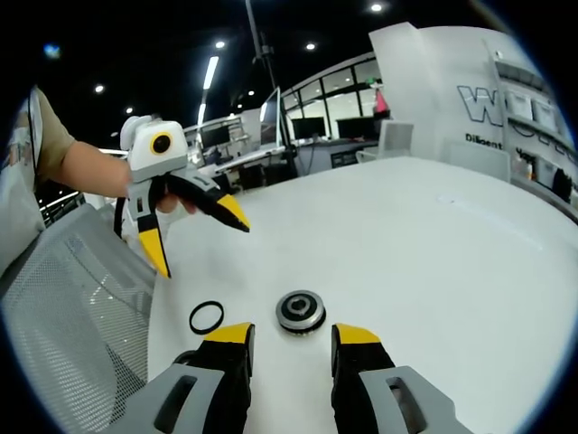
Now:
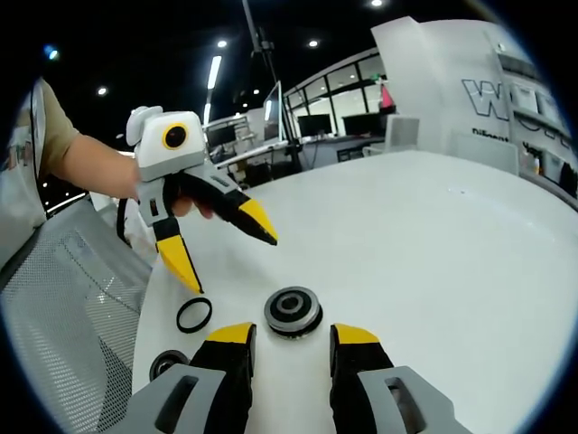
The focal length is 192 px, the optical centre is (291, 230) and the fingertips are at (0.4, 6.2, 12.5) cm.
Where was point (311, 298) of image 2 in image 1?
[316, 301]
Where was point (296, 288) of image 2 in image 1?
[304, 292]
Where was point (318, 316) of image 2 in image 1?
[322, 316]
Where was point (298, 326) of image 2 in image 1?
[306, 325]
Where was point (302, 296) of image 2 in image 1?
[308, 298]
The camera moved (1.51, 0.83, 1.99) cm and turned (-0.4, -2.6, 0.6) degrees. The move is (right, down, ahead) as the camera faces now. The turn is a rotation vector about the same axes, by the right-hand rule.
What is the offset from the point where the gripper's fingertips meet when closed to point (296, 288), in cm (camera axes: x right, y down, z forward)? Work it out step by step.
Same point in image 1: (304, 292)
Lens distortion: small
Without the rotation = (304, 292) rotated by (0.4, 2.6, -0.6) degrees = (313, 291)
Shift in x = 313 - 296 = 17 px
Pixels from centre = 313 - 291 = 22 px
Depth = (focal length * move right - pixels from centre * move ahead) / shift = (192 * 1.51 - 22 * 1.99) / 17 = (289.92 - 43.78) / 17 = 246.14 / 17 = 14.5 cm
Right of the camera = (x - centre x) * depth / focal length = (296 - 291) * 14.5 / 192 = 0.4 cm
Down from the camera = (y - centre y) * depth / focal length = (288 - 230) * 14.5 / 192 = 4.4 cm
Offset = (right, down, depth) - fingertips = (0.4, 4.4, 14.5) - (0.4, 6.2, 12.5) = (0.0, -1.8, 2.0) cm
Between the fingers? no
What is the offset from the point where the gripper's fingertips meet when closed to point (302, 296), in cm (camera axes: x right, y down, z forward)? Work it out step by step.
Same point in image 1: (308, 298)
Lens distortion: too large to triangulate
Estimated depth: about 14.1 cm
Right of the camera: about 0.8 cm
Down from the camera: about 5.0 cm
Offset = (right, down, depth) - fingertips = (0.8, 5.0, 14.1) - (0.4, 6.2, 12.5) = (0.4, -1.2, 1.6) cm
Between the fingers? no
